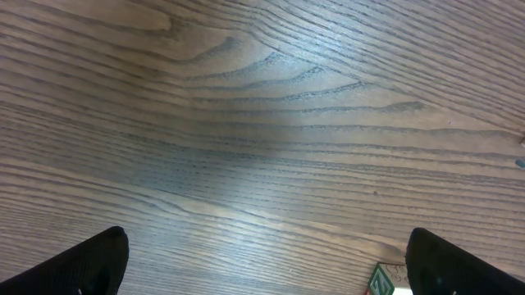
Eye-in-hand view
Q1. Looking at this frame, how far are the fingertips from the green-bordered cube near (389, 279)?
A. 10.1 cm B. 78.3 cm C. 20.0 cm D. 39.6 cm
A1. C. 20.0 cm

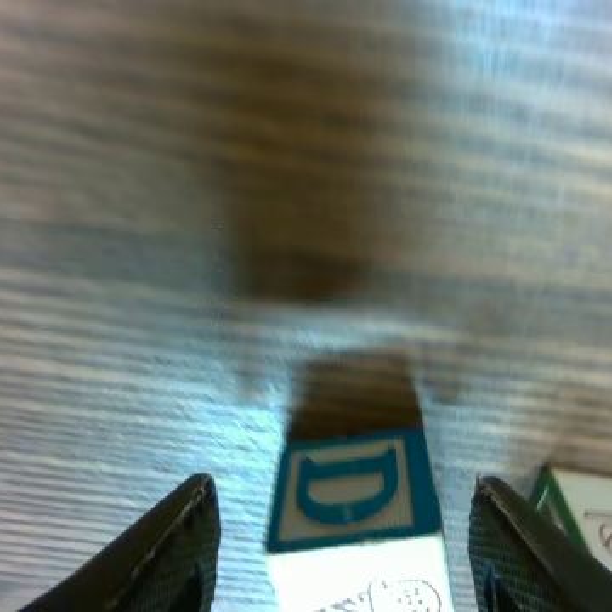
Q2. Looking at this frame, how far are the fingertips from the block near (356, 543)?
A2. 0.8 cm

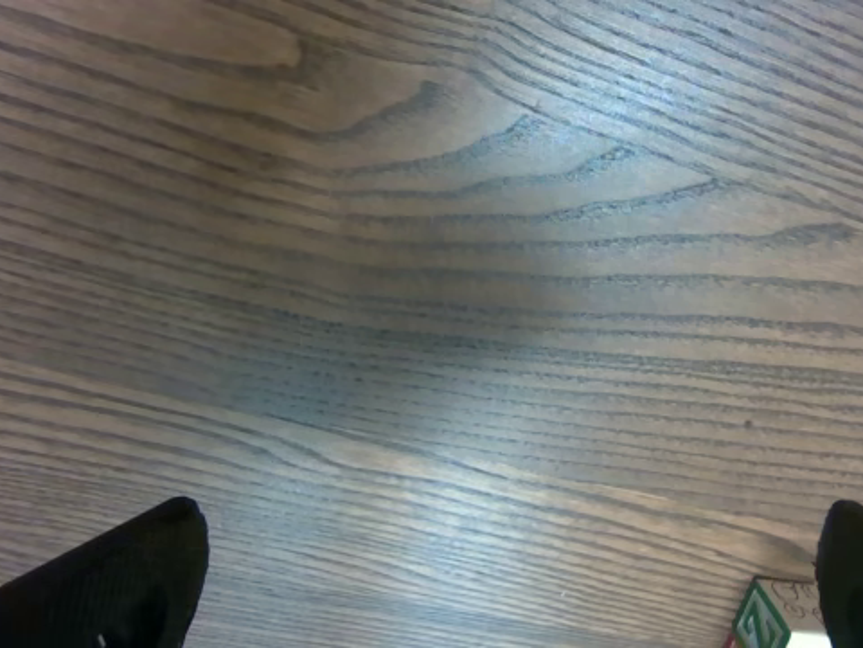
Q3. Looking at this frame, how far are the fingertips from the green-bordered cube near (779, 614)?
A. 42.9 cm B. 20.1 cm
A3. B. 20.1 cm

